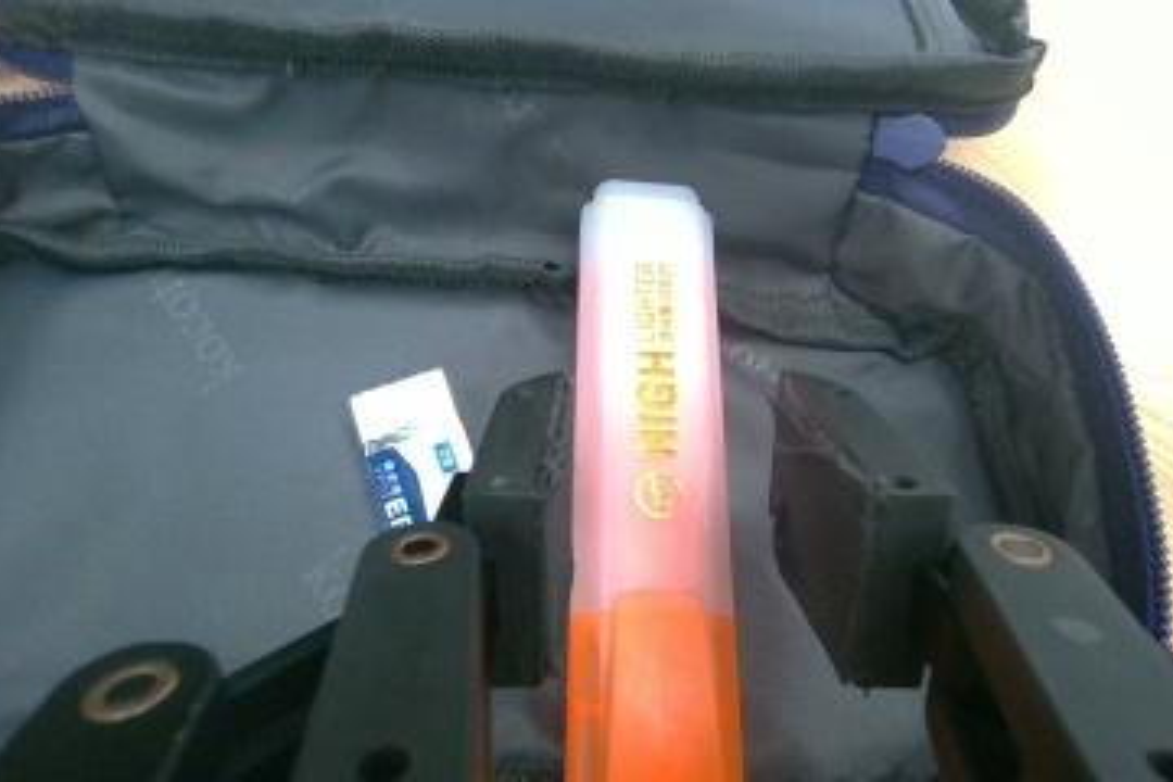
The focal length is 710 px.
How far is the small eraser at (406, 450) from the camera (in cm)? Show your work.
Real size ≈ 1.7 cm
Edge pixels: (366, 460), (467, 436)
Apparent size = √((467 − 366)² + (460 − 436)²) = 104 px
Depth = focal length × real size / apparent size = 710 × 1.7 / 104 = 11.6 cm
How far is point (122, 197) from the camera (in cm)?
14.3
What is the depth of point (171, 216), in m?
0.143
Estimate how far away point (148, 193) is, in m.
0.142
